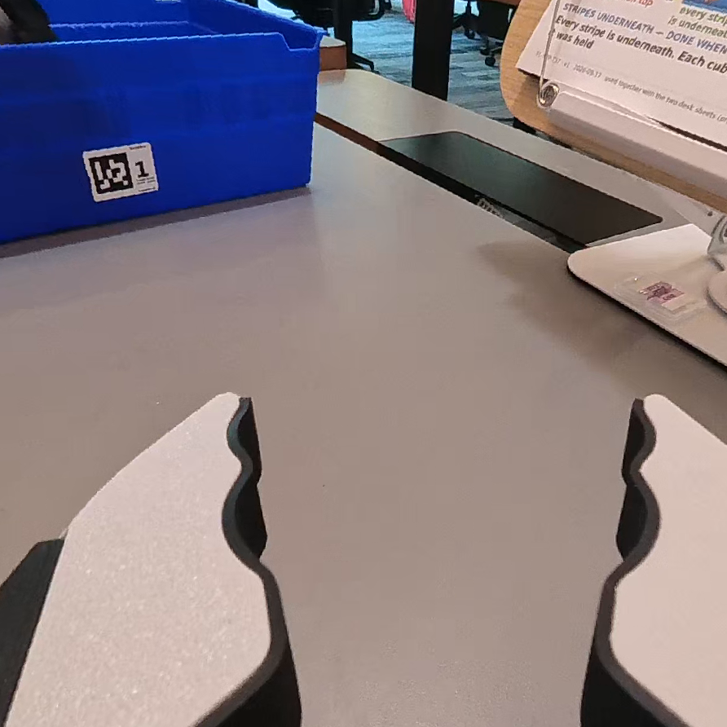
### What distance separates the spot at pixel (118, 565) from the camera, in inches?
3.4 inches

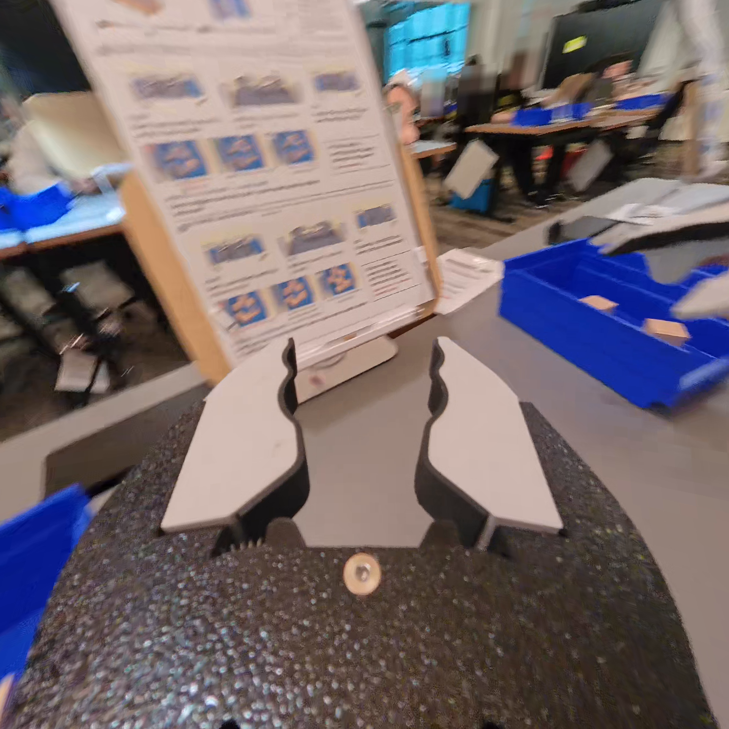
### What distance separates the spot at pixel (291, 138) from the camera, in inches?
13.0 inches

